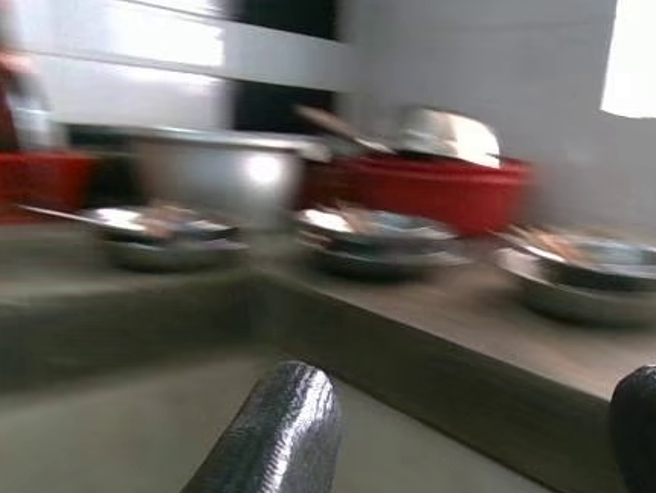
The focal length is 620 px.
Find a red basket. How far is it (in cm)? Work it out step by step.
Position in the image: (470, 197)
Opposite edges: (357, 195), (522, 197)
Span in the image = sqrt((522 - 357)^2 + (197 - 195)^2) = 165 px
Real span: about 24.5 cm
Depth = focal length * real span / span in the image = 620 * 24.5 / 165 = 92.1 cm
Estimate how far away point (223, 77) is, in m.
1.11
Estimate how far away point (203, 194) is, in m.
0.80
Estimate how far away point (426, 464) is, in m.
0.56
